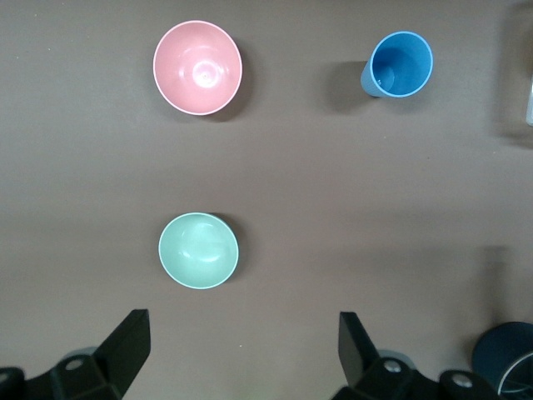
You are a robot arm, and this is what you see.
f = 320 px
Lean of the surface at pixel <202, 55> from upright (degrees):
70
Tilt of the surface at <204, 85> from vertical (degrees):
84
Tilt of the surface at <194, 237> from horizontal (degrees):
10
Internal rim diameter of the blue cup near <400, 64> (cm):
7.6
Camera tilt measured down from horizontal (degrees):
79
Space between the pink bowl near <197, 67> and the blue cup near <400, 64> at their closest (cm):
18.0
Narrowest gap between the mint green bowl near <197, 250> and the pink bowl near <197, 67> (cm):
16.5
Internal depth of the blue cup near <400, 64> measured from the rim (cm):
9.9
